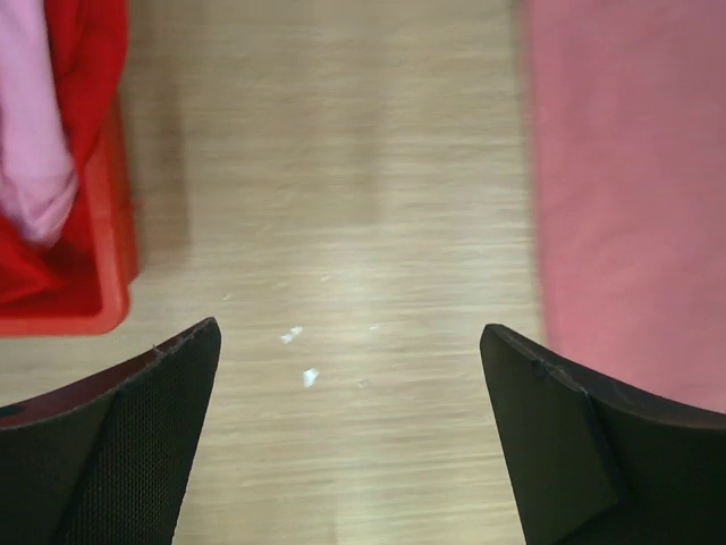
Operator: Depth of pixel (14, 218) from the viewer? Give it in cm. Just the number.
Robot: 28.2
Operator: What's the distance from my viewpoint to pixel (250, 317)? Give it in cm. Just the number.
Robot: 36.5
Operator: Between pixel (224, 344) and pixel (83, 66), what's the distance? Give it in cm. Just the number.
Robot: 22.0
Operator: So how far is pixel (14, 218) from pixel (250, 317)? Give it in cm. Just the number.
Robot: 17.0
Operator: which is deeper pixel (39, 351) or pixel (20, 200)
Robot: pixel (39, 351)
Operator: Pixel (224, 344) further away than pixel (83, 66)? Return a boolean.
Robot: true
Operator: What's the camera's distance to pixel (598, 244)? Give it in cm. Just the number.
Robot: 38.0
